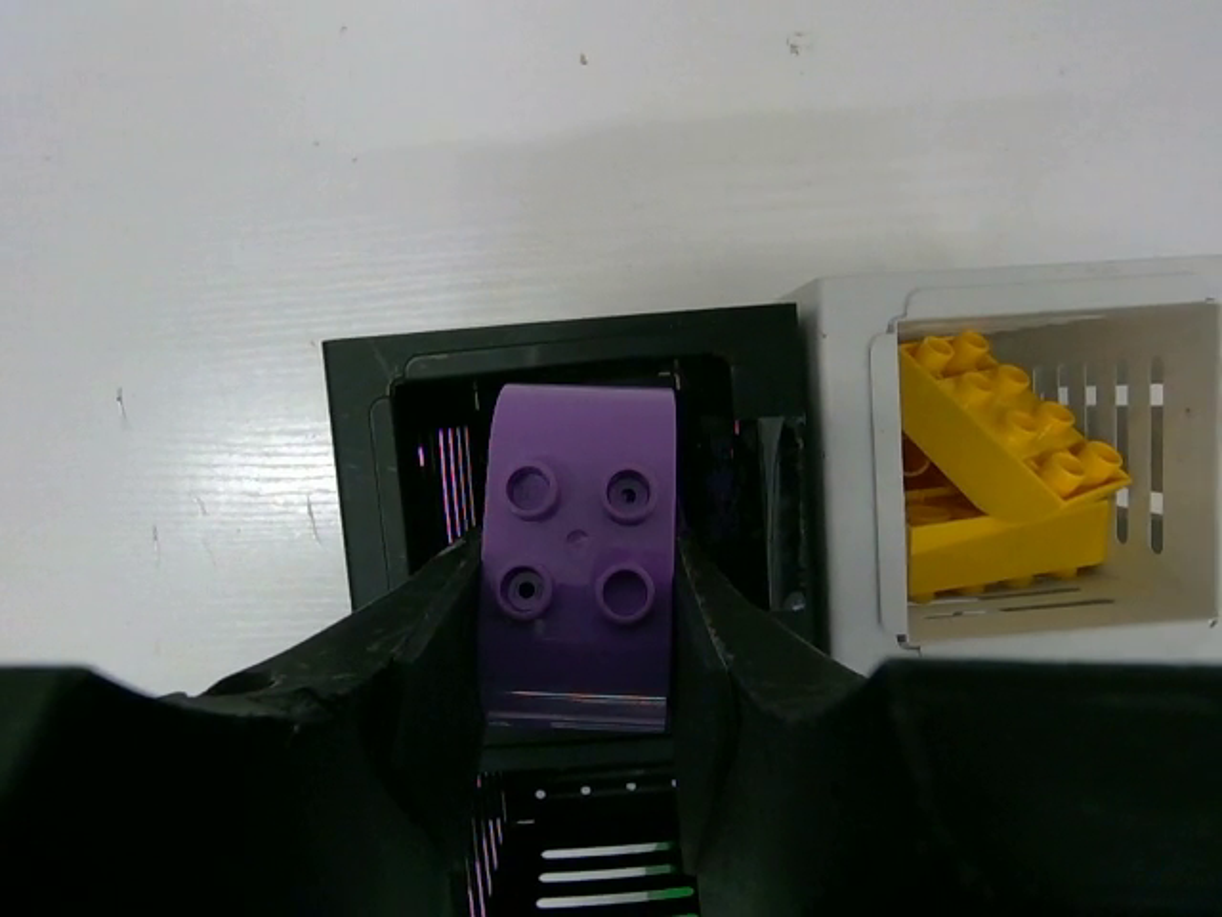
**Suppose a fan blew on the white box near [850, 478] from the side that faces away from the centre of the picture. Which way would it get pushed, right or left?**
Left.

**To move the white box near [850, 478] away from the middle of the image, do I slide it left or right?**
Right.

